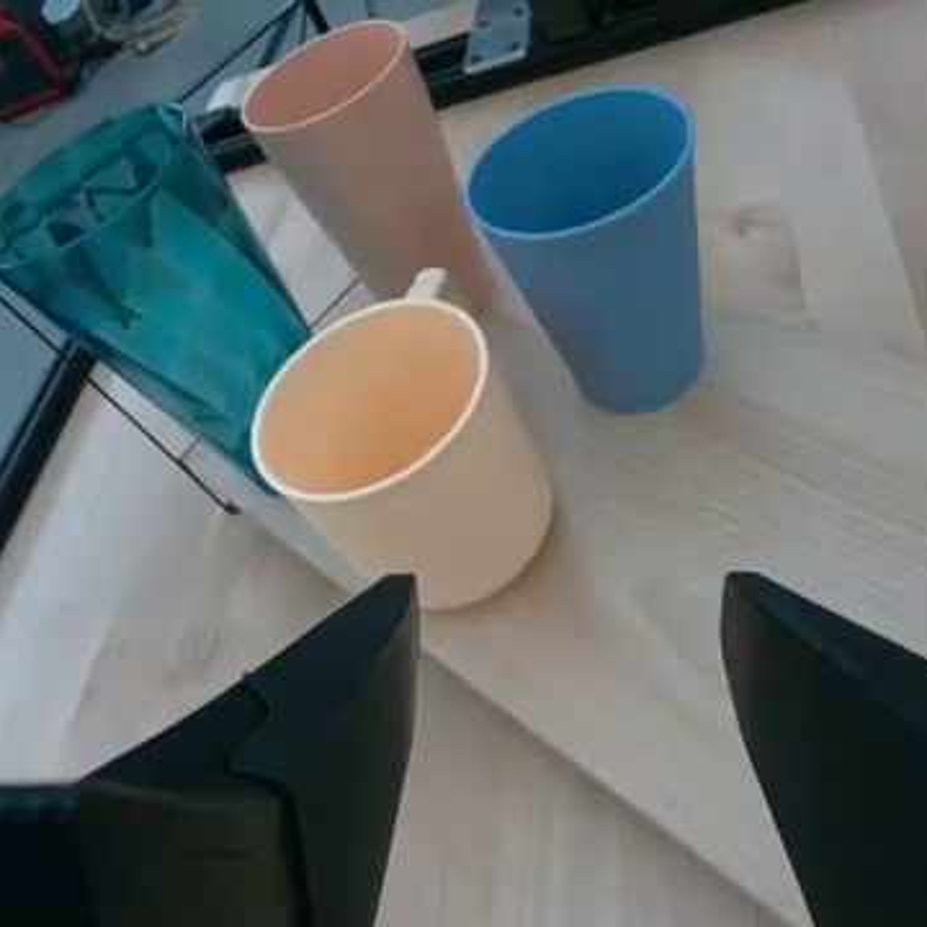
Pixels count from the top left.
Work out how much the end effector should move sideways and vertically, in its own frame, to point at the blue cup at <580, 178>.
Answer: Right by 0.8 inches and up by 2.0 inches.
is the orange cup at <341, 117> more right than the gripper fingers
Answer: No.
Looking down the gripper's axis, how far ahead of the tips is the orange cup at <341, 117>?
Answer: 9.8 inches.
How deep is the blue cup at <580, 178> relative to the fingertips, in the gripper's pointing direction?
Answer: 9.6 inches.
